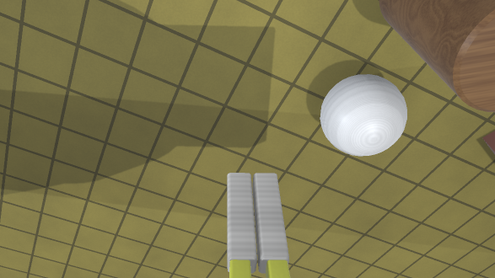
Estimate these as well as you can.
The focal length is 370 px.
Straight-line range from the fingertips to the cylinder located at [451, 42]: 3 inches.
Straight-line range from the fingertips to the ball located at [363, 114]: 3 inches.
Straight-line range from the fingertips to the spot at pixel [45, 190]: 7 inches.
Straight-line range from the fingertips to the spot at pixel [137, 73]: 4 inches.
